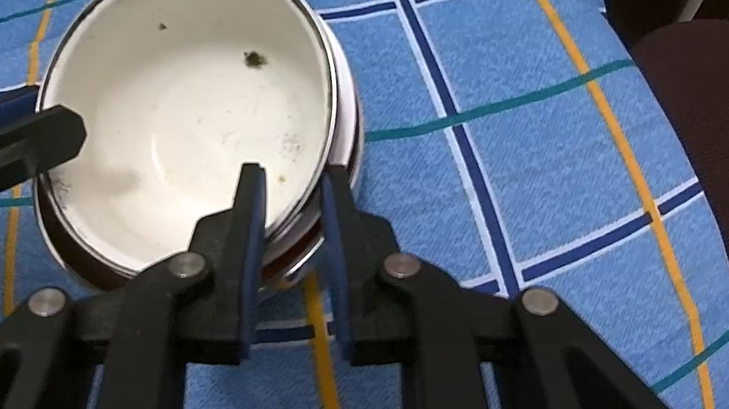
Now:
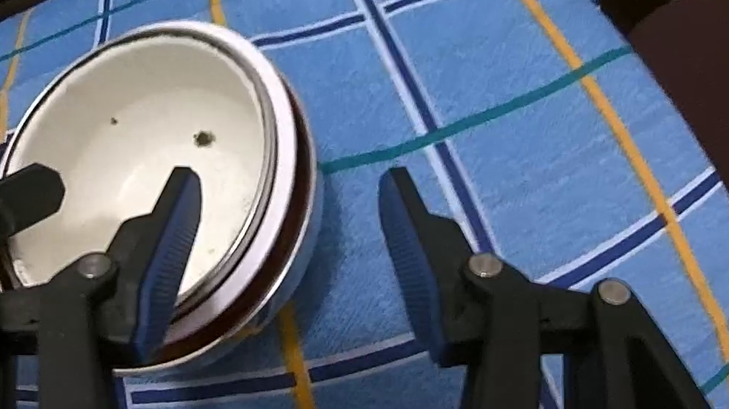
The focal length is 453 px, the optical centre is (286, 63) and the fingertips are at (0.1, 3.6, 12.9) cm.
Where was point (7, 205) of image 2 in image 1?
[29, 151]
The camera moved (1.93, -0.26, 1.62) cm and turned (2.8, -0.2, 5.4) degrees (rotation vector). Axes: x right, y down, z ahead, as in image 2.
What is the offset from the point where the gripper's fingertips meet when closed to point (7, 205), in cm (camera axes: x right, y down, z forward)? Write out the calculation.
Same point in image 1: (29, 151)
Lens distortion: too large to triangulate
Depth by eye ≈ 12.3 cm
Right of the camera ≈ -9.2 cm
Down from the camera ≈ 4.7 cm
Offset = (right, down, depth) - fingertips = (-9.2, 4.7, 12.3) - (0.1, 3.6, 12.9) = (-9.3, 1.1, -0.6) cm
Between the fingers? no
